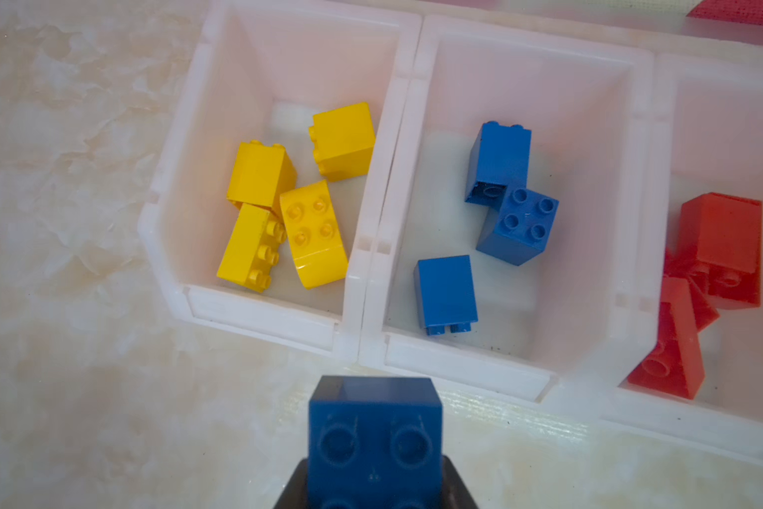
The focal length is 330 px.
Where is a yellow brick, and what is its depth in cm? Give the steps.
Position in the image: (249, 259)
Opposite edges: (241, 285), (268, 209)
Size in pixels = sqrt((268 - 241)**2 + (285 - 209)**2) = 81 px
Real size ~ 4.8 cm
Distance = focal length * real size / size in pixels = 330 * 4.8 / 81 = 19.6 cm
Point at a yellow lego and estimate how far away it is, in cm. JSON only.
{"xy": [342, 131], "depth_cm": 22.3}
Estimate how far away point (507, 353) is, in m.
0.224
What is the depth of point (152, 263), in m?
0.183
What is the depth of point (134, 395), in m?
0.235
